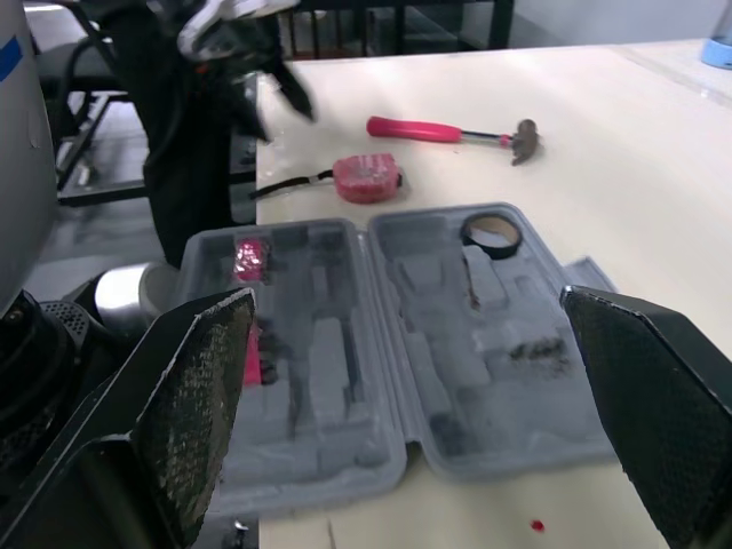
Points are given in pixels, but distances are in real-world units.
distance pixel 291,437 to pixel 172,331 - 16.8 cm.
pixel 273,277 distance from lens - 31.3 cm.
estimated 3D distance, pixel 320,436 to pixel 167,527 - 16.9 cm.
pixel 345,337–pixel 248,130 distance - 23.5 cm.
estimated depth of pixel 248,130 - 39.9 cm.
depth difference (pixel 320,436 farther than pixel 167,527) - 16.3 cm.
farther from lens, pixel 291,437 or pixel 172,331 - Pixel 291,437.
